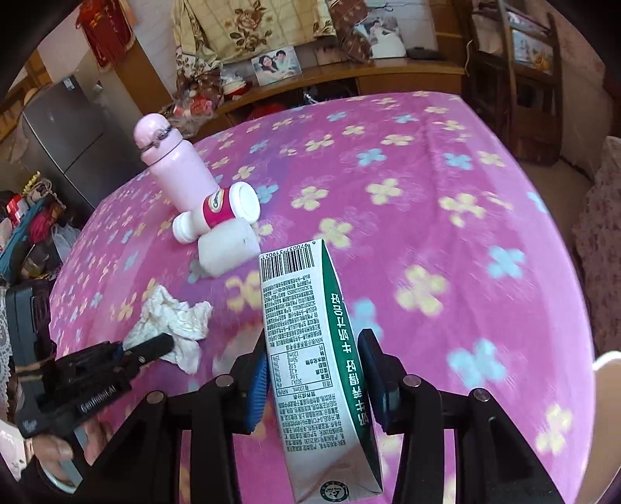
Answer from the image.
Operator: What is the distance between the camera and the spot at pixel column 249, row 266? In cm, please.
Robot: About 23.2 centimetres.
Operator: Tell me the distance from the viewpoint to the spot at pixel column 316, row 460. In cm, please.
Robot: About 7.0 centimetres.
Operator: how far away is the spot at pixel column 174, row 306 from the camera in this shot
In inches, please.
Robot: About 7.0 inches.
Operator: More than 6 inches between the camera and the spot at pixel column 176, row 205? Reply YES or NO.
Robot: YES.
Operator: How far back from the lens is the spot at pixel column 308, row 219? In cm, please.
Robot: About 24.1 centimetres.
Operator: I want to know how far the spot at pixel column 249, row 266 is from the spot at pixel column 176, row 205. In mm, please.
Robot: About 153 millimetres.
